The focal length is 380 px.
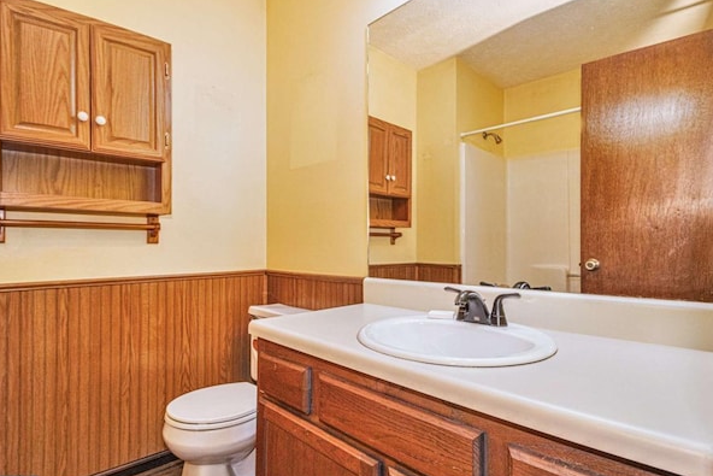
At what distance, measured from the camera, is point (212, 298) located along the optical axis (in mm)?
1927

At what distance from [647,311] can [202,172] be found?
6.03 ft

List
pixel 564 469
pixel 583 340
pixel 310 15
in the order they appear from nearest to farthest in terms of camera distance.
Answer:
pixel 564 469 < pixel 583 340 < pixel 310 15

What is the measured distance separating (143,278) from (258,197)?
28.5 inches

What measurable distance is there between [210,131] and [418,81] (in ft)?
3.54

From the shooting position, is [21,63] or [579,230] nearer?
[579,230]

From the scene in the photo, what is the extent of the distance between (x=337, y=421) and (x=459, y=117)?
3.54 ft

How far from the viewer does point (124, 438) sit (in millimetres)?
1623

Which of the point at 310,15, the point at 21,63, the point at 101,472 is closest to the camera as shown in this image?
the point at 21,63

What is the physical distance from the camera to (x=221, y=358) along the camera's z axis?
194 centimetres

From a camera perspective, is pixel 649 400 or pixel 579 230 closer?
pixel 649 400

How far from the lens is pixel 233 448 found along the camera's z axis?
1372 mm

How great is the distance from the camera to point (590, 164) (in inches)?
42.5

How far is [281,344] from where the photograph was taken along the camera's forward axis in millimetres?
1072

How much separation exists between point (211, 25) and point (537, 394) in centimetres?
216

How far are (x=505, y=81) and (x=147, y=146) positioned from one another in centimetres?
142

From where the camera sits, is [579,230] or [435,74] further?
[435,74]

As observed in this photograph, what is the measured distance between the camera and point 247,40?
2.09 metres

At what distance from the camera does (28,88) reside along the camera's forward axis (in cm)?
133

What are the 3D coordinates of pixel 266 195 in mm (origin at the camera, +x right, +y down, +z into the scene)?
(-512, -238, 2152)

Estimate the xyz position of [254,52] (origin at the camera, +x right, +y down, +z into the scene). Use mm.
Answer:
(-571, -1035, 2126)

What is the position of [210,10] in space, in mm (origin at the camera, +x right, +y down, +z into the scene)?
(-753, -1167, 1951)

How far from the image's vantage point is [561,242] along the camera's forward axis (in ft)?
3.70
